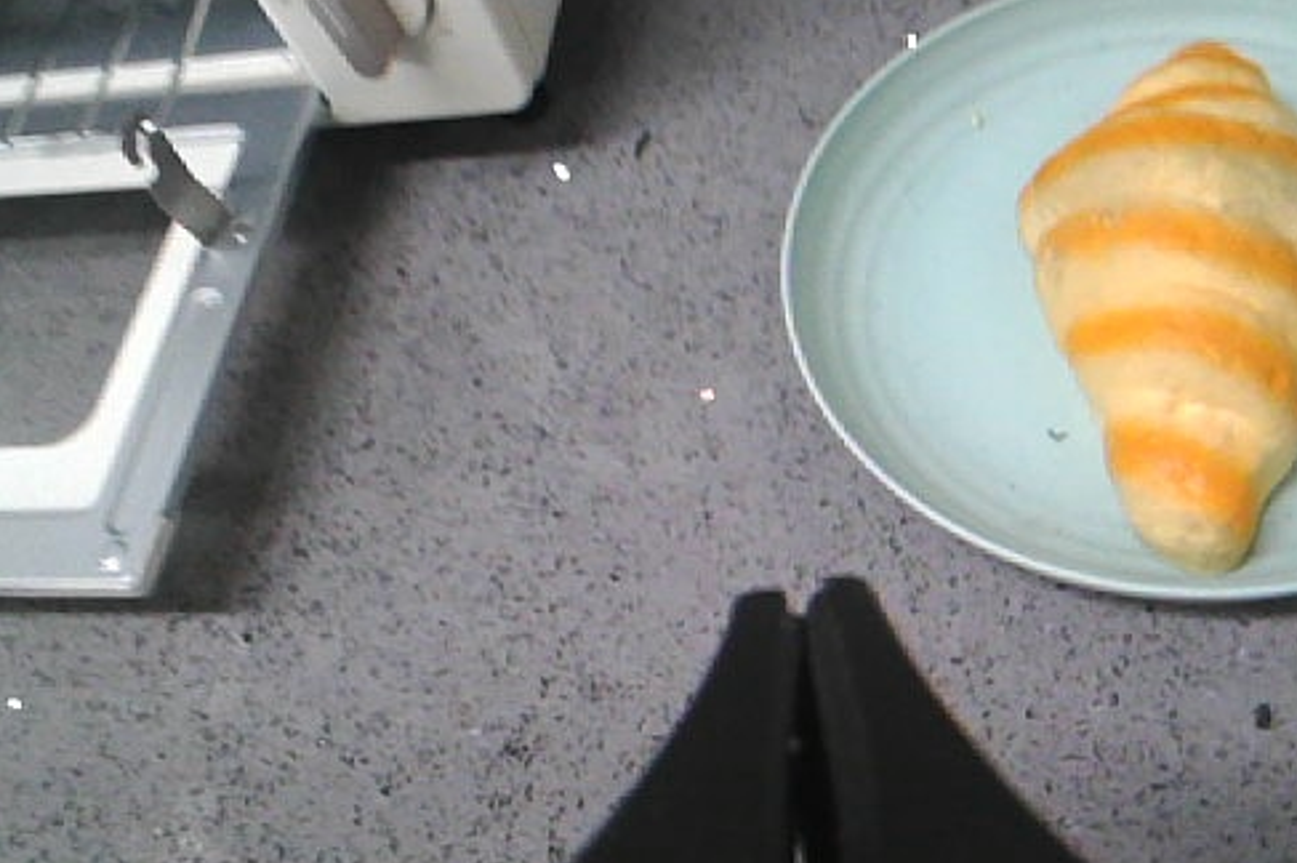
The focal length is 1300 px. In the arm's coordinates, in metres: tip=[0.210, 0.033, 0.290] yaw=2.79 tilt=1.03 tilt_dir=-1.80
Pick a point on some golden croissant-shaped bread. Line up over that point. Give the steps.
Golden croissant-shaped bread: at (1202, 235)
Spot straight below the gripper: below the picture
Offset right in the picture ~ 0.067 m
Offset up in the picture ~ 0.152 m
Picture right, in the arm's axes = (cos(yaw), sin(yaw)) = (cos(2.79), sin(2.79)) = (-0.939, 0.344)
Picture up, in the arm's axes = (-sin(yaw), cos(yaw)) = (-0.344, -0.939)
Move = offset right * picture right + offset up * picture up = 0.067 * (-0.939, 0.344) + 0.152 * (-0.344, -0.939) = (-0.115, -0.120) m
Target = tip + move = (0.210, 0.033) + (-0.115, -0.120) = (0.095, -0.087) m
Distance to move = sqrt((-0.115)**2 + (-0.120)**2) = 0.166 m
Already lined up (within 0.02 m)? 0.166 >= 0.02, so no
